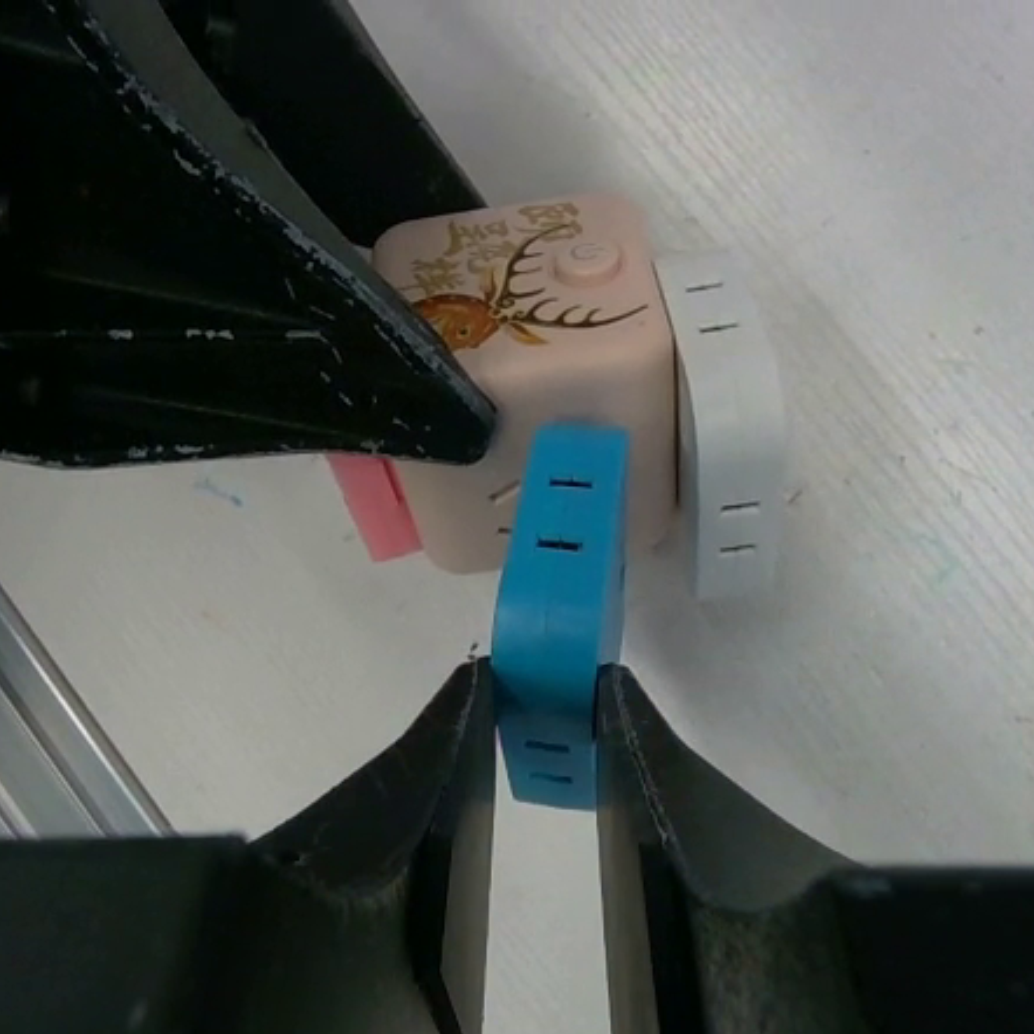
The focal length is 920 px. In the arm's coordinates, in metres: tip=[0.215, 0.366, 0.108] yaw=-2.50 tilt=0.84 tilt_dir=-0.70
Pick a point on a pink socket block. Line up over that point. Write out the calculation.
Pink socket block: at (539, 291)
Where the gripper would land: (545, 686)
Gap right in the picture ≈ -0.007 m
Gap up in the picture ≈ 0.069 m
Picture right, in the arm's axes = (cos(yaw), sin(yaw)) = (cos(-2.50), sin(-2.50)) = (-0.801, -0.598)
Picture up, in the arm's axes = (-sin(yaw), cos(yaw)) = (0.598, -0.801)
Move = gap right × picture right + gap up × picture up = -0.007 × (-0.801, -0.598) + 0.069 × (0.598, -0.801) = (0.047, -0.051) m
Goal = tip + move = (0.215, 0.366) + (0.047, -0.051) = (0.262, 0.315) m
Distance to move = √(0.047² + (-0.051)²) = 0.069 m
Lined up already (within 0.02 m)? 0.069 ≥ 0.02, so no
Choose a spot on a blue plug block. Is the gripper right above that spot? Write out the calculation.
Blue plug block: at (560, 614)
Where the gripper would land: (545, 686)
Gap right in the picture ≈ 0.006 m
Gap up in the picture ≈ 0.013 m
Picture right, in the arm's axes = (cos(yaw), sin(yaw)) = (cos(-2.50), sin(-2.50)) = (-0.801, -0.598)
Picture up, in the arm's axes = (-sin(yaw), cos(yaw)) = (0.598, -0.801)
Move = gap right × picture right + gap up × picture up = 0.006 × (-0.801, -0.598) + 0.013 × (0.598, -0.801) = (0.003, -0.014) m
Goal = tip + move = (0.215, 0.366) + (0.003, -0.014) = (0.218, 0.352) m
Distance to move = √(0.003² + (-0.014)²) = 0.014 m
Lined up (within 0.02 m)? 0.014 < 0.02, so yes
